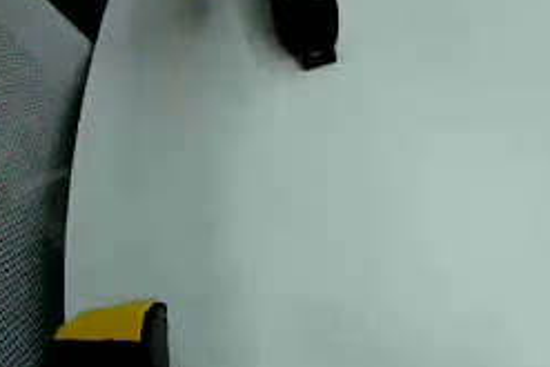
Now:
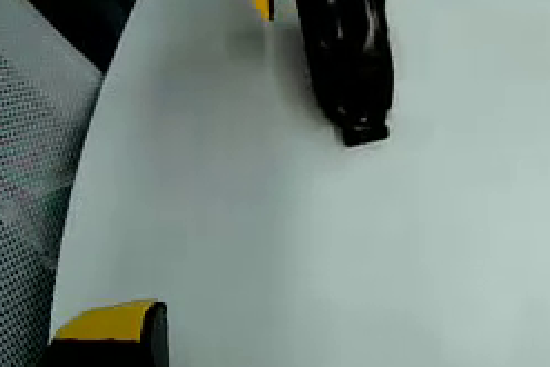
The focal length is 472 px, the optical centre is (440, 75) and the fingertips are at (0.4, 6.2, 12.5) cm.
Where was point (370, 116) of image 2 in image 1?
[321, 48]
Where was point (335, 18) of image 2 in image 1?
out of view
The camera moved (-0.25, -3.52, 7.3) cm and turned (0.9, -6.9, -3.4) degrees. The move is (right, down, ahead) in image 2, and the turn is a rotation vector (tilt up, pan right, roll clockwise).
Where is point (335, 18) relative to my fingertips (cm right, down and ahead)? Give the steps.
In image 1: out of view, so can't triangulate
Estimated depth ≈ 24.0 cm
Right of the camera ≈ -5.5 cm
Down from the camera ≈ -3.0 cm
From the fingertips = (right, down, depth) − fingertips = (-5.5, -3.0, 24.0) − (0.4, 6.2, 12.5) = (-5.9, -9.2, 11.5) cm
Between the fingers? no
